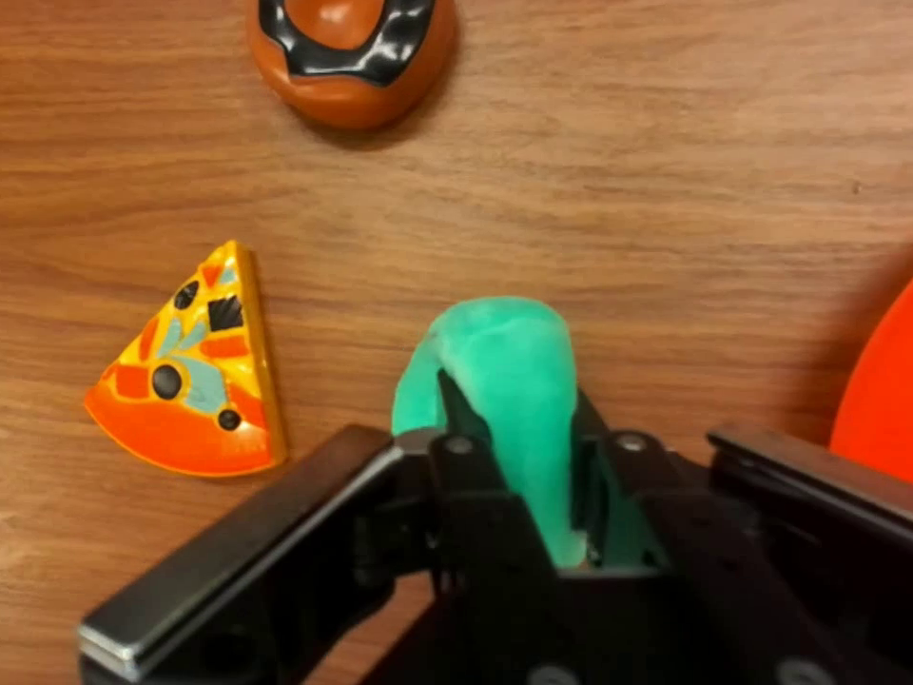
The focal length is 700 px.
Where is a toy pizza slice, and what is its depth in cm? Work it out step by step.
Position in the image: (195, 380)
Edge pixels: (96, 383), (267, 352)
Size in the image = √((267 − 96)² + (383 − 352)²) = 174 px
Actual size ≈ 5.7 cm
Depth = focal length × actual size ÷ size in the image = 700 × 5.7 ÷ 174 = 22.9 cm
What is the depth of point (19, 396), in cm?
24.8
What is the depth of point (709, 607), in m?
0.086
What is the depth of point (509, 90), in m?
0.215
